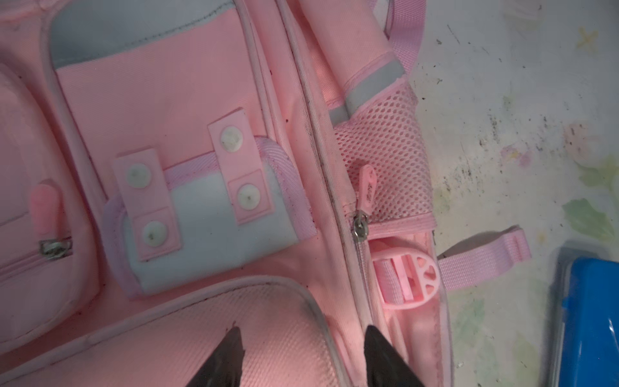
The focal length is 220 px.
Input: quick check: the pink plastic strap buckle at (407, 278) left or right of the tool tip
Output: right
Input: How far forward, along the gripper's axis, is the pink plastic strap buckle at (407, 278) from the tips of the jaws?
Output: 1.4in
